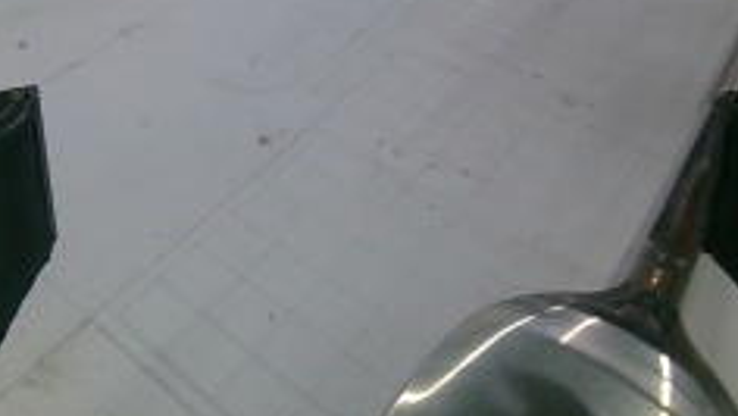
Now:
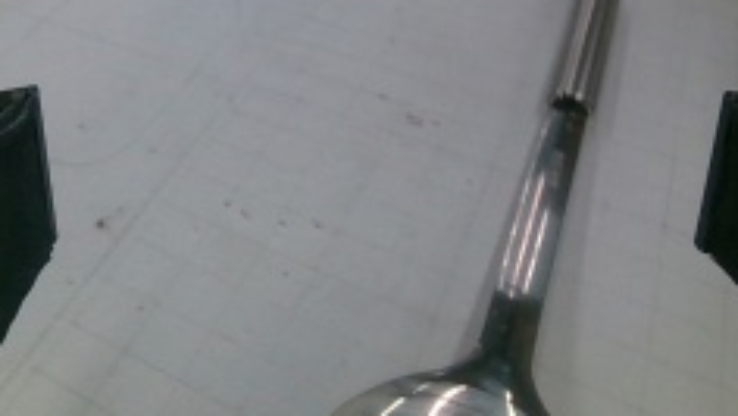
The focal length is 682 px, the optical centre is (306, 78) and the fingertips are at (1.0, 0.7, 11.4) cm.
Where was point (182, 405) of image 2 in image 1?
[325, 296]
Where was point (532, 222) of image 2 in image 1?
[685, 200]
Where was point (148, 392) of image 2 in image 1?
[295, 280]
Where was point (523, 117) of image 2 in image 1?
[683, 112]
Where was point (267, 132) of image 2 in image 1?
[423, 90]
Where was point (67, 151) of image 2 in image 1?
[238, 79]
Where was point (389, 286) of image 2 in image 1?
[532, 234]
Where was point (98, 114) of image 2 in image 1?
[268, 54]
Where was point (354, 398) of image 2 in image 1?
[486, 308]
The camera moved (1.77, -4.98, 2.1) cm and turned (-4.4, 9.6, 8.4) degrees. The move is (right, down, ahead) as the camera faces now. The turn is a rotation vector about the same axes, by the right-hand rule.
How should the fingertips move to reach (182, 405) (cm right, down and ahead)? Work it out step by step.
In image 1: (325, 296)
Lens distortion: small
Corrected for the turn = (325, 296) rotated by (4.4, -9.6, -8.4) degrees = (239, 244)
Parallax in y = 244 - 405 = -161 px
Pixels from centre = 244 - 78 = 166 px
Depth = (focal length · move down - pixels from centre · move ahead) / parallax = (682 · (-4.98) - 166 · 2.1) / (-161) = (-3396.36 - 348.6) / (-161) = -3744.96 / (-161) = 23.3 cm
Right of the camera = (x - centre x) · depth / focal length = (182 - 306) · 23.3 / 682 = -4.2 cm
Down from the camera = (y - centre y) · depth / focal length = (405 - 78) · 23.3 / 682 = 11.2 cm
Offset = (right, down, depth) - fingertips = (-4.2, 11.2, 23.3) - (1.0, 0.7, 11.4) = (-5.2, 10.5, 11.9) cm
Between the fingers? no
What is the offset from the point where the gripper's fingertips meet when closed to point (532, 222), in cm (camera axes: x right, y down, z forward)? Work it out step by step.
In image 1: (685, 200)
Lens distortion: small
Corrected for the turn = (685, 200) rotated by (4.4, -9.6, -8.4) degrees = (554, 96)
Parallax in y = 96 - 222 = -126 px
Pixels from centre = 96 - 78 = 18 px
Depth = (focal length · move down - pixels from centre · move ahead) / parallax = (682 · (-4.98) - 18 · 2.1) / (-126) = (-3396.36 - 37.8) / (-126) = -3434.16 / (-126) = 27.3 cm
Right of the camera = (x - centre x) · depth / focal length = (532 - 306) · 27.3 / 682 = 9.0 cm
Down from the camera = (y - centre y) · depth / focal length = (222 - 78) · 27.3 / 682 = 5.8 cm
Offset = (right, down, depth) - fingertips = (9.0, 5.8, 27.3) - (1.0, 0.7, 11.4) = (8.0, 5.1, 15.9) cm
Between the fingers? no
